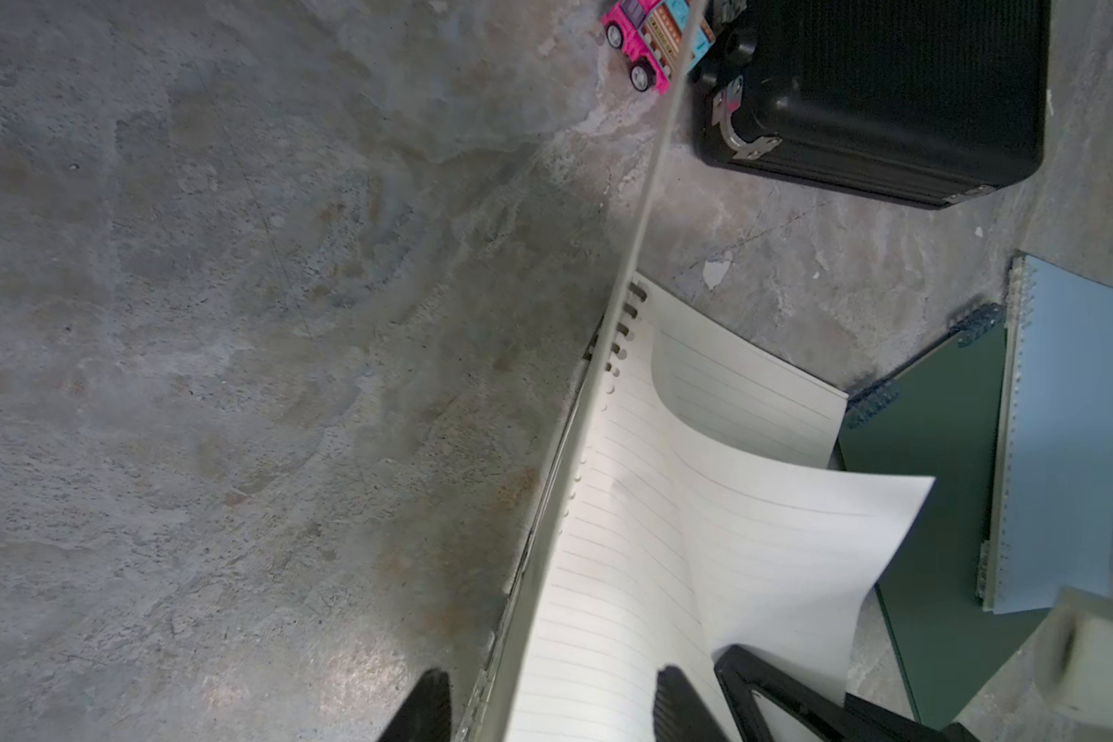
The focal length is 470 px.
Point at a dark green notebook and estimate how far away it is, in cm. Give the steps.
Pixel: (926, 431)
Edges: (917, 358), (967, 702)
Apparent span = √((967 - 917)² + (702 - 358)²) = 348 px
Real span ≈ 27.0 cm
Depth = focal length · real span / apparent span = 470 · 27.0 / 348 = 36.5 cm
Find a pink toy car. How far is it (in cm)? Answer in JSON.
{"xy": [654, 34], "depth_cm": 22.5}
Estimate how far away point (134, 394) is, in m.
0.19
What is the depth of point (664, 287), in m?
0.27
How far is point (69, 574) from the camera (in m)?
0.18
